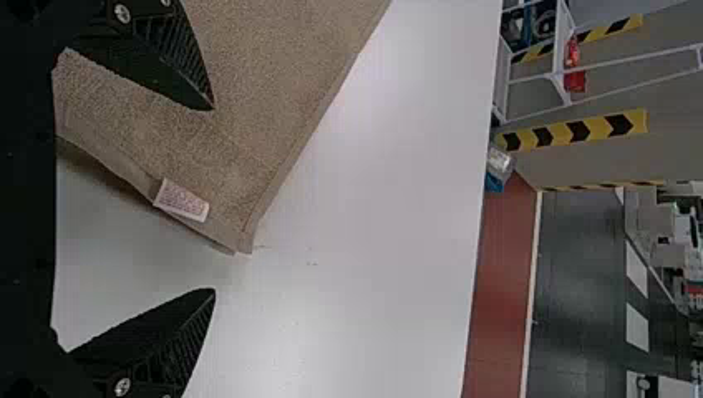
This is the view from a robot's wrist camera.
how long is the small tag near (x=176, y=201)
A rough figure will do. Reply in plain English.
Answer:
3 cm or so.
